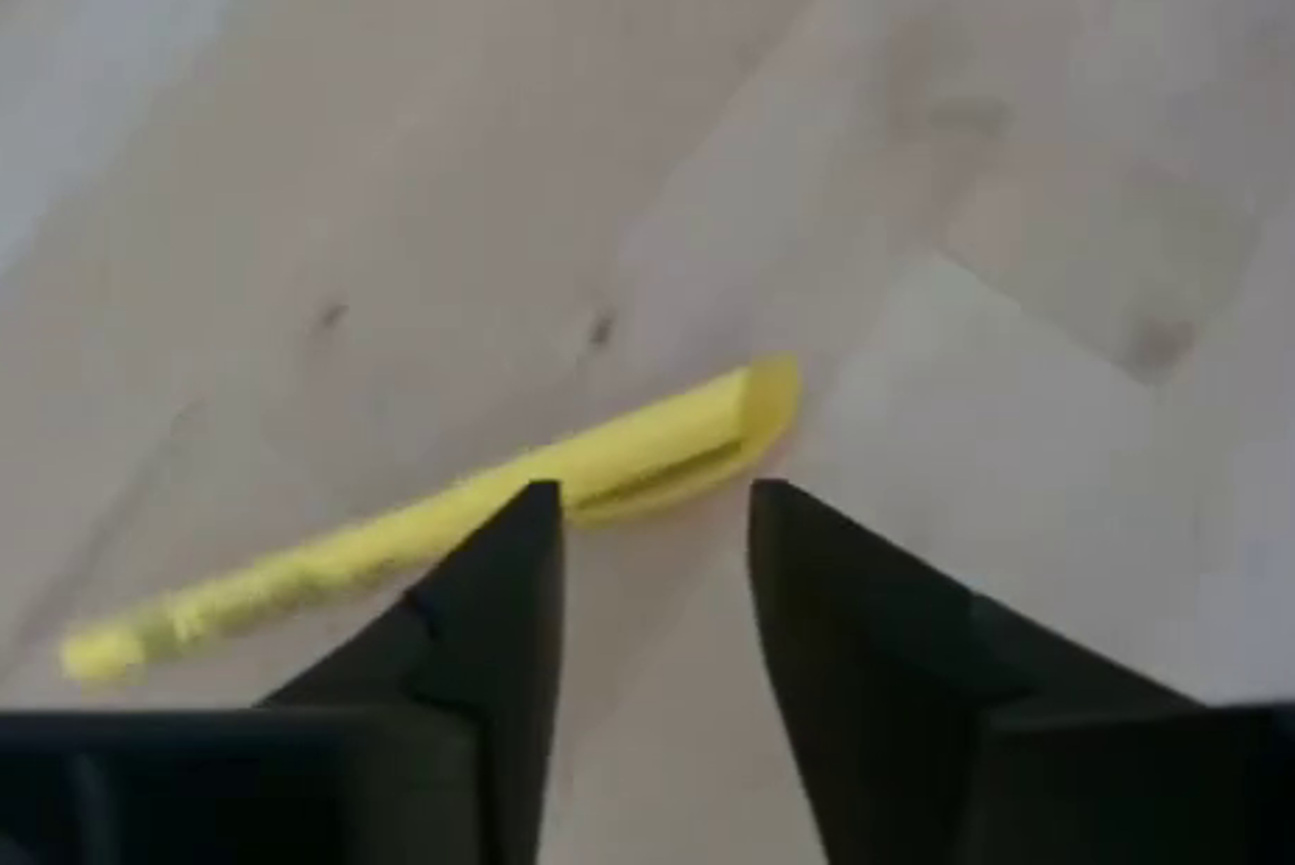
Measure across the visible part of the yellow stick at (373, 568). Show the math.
True size ≈ 13.6 cm
Edges: (88, 681), (795, 401)
Size in pixels = √((795 − 88)² + (681 − 401)²) = 760 px
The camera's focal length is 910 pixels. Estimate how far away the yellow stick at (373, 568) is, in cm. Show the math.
Depth = focal length × true size ÷ size in pixels = 910 × 13.6 ÷ 760 = 16.3 cm
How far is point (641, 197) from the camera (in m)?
0.173
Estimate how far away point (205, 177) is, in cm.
18.0
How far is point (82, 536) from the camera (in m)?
0.167
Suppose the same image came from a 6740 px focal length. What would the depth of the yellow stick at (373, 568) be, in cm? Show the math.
Depth = focal length × true size ÷ size in pixels = 6740 × 13.6 ÷ 760 = 120.6 cm
